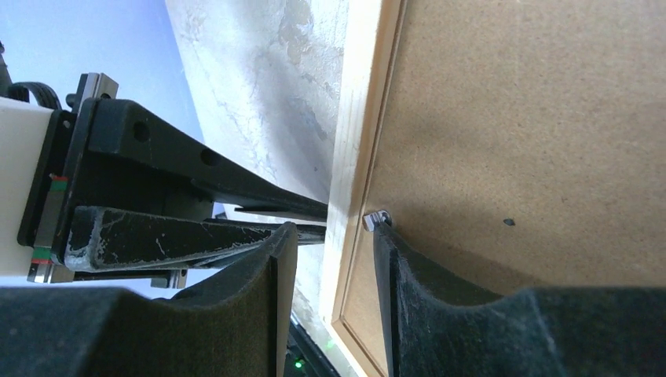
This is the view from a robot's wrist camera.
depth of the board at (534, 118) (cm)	8
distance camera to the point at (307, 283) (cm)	31
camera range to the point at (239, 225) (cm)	16
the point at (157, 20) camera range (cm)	39
